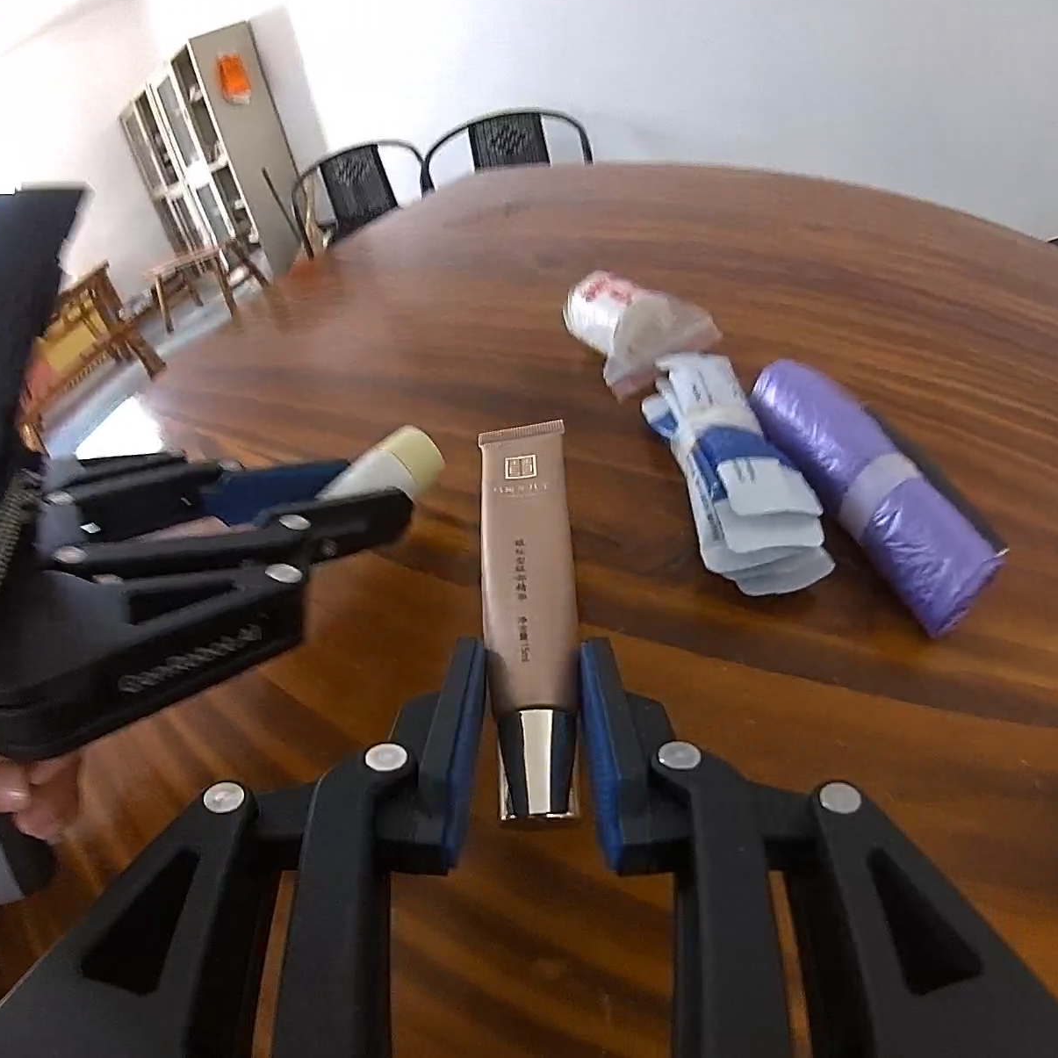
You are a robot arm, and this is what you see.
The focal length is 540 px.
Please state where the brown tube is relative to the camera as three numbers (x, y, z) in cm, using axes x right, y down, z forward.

[0.0, 0.8, 13.1]

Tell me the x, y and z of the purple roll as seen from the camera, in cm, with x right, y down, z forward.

[9.4, -0.7, 12.4]

